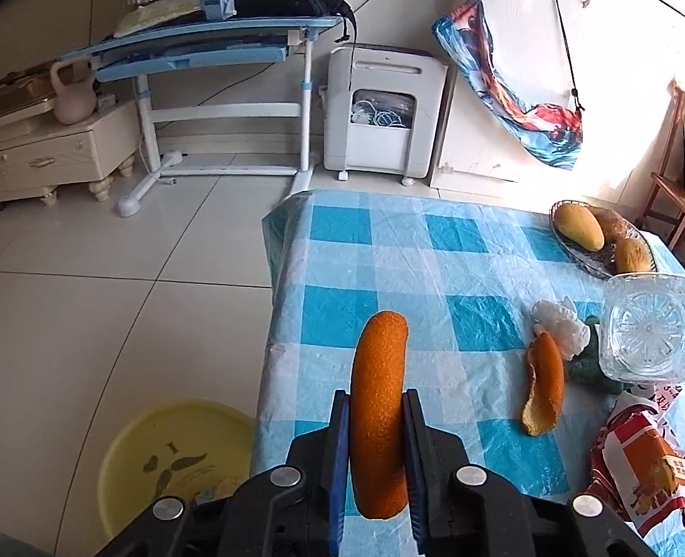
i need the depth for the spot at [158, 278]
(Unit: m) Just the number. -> 0.922
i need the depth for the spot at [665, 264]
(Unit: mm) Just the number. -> 364
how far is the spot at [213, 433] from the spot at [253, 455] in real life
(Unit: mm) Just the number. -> 284
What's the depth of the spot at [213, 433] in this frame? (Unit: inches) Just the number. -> 17.3
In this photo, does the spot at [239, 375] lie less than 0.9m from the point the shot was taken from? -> Yep
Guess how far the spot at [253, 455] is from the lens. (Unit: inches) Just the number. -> 7.8
